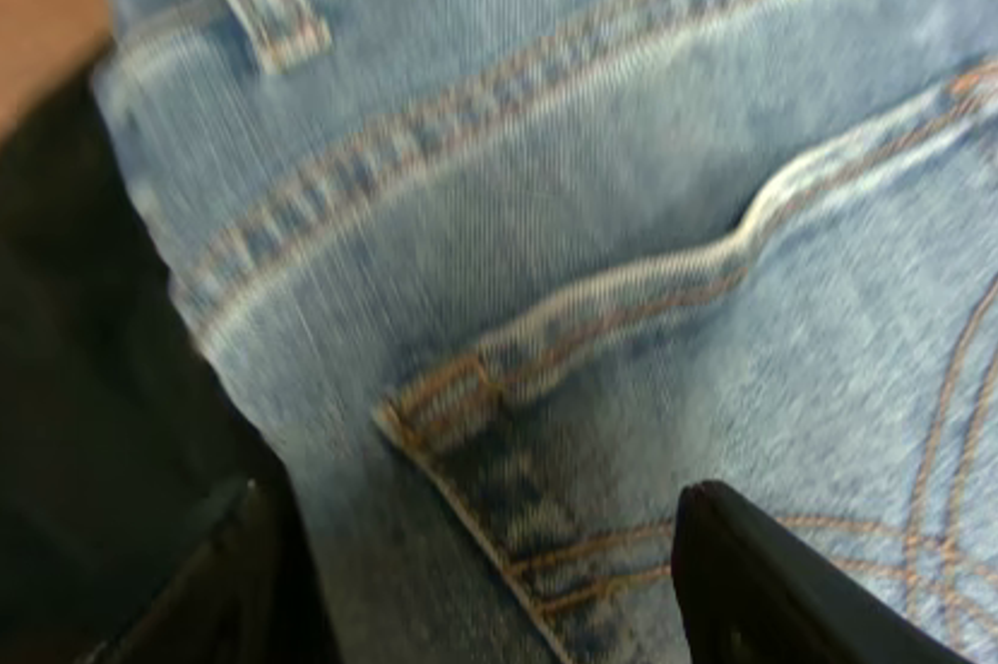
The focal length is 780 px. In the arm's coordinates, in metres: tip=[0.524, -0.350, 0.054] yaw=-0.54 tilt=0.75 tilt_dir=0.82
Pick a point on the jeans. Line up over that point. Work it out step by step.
Jeans: at (652, 186)
Going straight down, the gripper lands at: (429, 510)
Offset right in the image ≈ 0.037 m
Offset up in the image ≈ 0.055 m
Image right, in the arm's axes = (cos(yaw), sin(yaw)) = (cos(-0.54), sin(-0.54)) = (0.858, -0.514)
Image up, in the arm's axes = (-sin(yaw), cos(yaw)) = (0.514, 0.858)
Move = offset right · image right + offset up · image up = 0.037 · (0.858, -0.514) + 0.055 · (0.514, 0.858) = (0.060, 0.028) m
Target = tip + move = (0.524, -0.350) + (0.060, 0.028) = (0.584, -0.322) m
Length of the move = √(0.060² + 0.028²) = 0.066 m
Lined up before the move (within 0.02 m)? 0.066 ≥ 0.02, so no
